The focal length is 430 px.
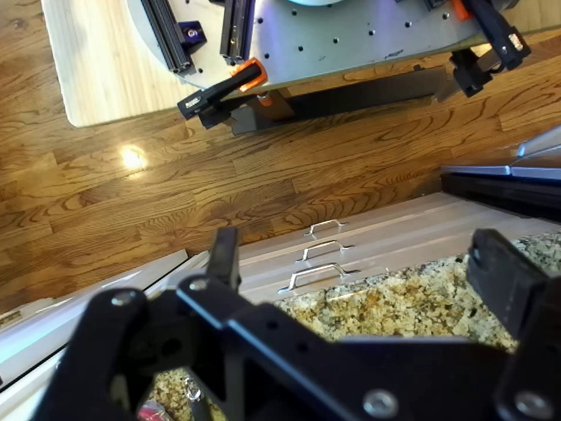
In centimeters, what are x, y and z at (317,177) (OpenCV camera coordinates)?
(13.9, -12.4, 160.8)

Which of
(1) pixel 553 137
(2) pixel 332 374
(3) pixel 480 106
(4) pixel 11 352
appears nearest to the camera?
(2) pixel 332 374

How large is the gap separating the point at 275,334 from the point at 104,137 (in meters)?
1.75

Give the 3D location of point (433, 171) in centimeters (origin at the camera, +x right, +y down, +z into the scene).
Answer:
(55.8, -14.2, 156.8)

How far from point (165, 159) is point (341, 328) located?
1.26 m

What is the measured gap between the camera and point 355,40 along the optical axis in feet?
1.65

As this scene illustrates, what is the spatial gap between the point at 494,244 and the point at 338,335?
0.44 m

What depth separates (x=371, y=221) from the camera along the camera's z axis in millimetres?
1248

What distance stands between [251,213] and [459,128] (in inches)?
32.17

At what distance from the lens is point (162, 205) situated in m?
1.67

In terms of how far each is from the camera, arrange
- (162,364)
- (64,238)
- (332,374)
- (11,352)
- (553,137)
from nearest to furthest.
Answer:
(332,374)
(162,364)
(11,352)
(553,137)
(64,238)

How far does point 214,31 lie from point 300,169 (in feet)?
3.65

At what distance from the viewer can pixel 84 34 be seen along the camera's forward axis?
0.54 metres

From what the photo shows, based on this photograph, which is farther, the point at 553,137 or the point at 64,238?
the point at 64,238

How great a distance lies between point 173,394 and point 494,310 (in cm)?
53.7

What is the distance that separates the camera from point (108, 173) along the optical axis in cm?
168.1

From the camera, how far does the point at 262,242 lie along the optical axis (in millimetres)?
1520

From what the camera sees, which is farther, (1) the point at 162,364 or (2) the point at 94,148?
(2) the point at 94,148

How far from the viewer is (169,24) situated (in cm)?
49.1

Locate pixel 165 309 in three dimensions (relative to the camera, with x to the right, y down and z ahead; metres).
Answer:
(-0.031, 0.026, 0.114)

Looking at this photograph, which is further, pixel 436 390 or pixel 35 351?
pixel 35 351

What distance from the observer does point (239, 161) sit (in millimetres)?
1630

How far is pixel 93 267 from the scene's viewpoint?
1723mm
